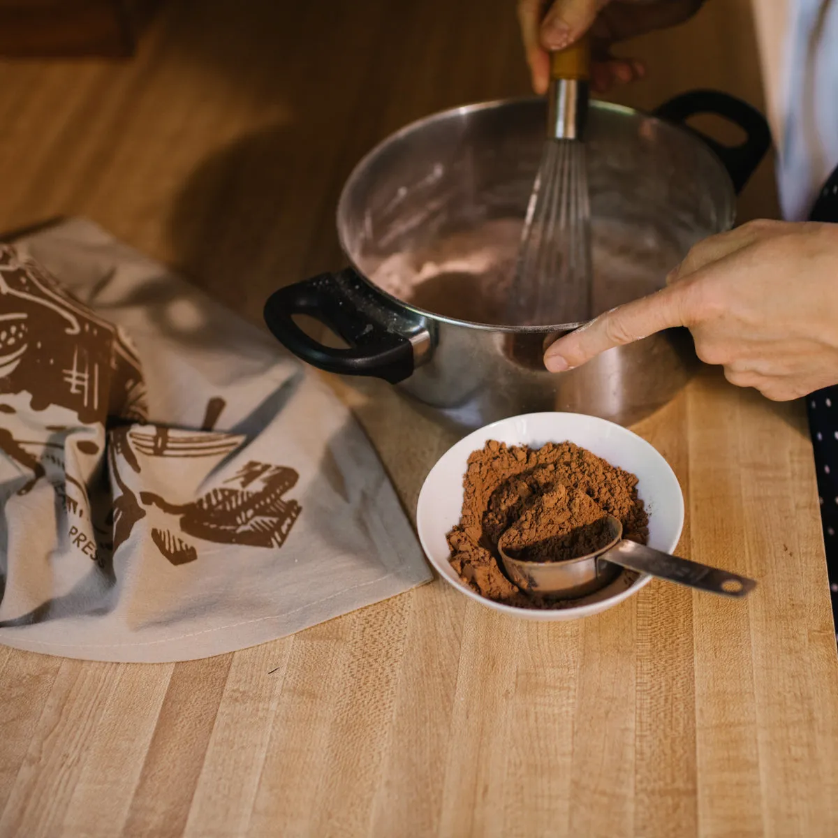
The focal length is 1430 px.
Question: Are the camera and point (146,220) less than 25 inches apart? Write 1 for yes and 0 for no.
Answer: 0

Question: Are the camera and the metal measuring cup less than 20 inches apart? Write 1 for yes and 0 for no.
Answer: 0

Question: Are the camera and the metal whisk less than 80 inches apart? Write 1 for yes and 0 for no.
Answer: 1

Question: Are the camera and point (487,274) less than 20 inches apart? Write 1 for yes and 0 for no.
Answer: 0

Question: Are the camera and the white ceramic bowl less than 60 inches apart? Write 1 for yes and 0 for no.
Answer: 1

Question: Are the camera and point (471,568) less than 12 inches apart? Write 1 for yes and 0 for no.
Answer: 0

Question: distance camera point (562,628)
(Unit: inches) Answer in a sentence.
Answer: I'd estimate 29.0 inches.

